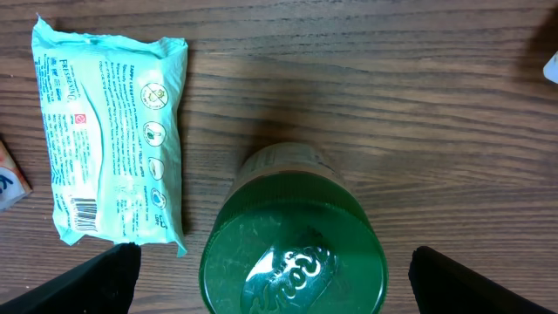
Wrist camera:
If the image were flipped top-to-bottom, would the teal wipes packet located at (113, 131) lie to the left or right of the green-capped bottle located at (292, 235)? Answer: left
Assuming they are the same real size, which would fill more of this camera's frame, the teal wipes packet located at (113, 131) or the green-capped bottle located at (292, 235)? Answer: the green-capped bottle
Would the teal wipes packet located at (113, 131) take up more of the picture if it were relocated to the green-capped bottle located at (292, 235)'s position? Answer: yes
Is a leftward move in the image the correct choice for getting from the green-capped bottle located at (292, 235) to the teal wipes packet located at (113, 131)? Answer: yes
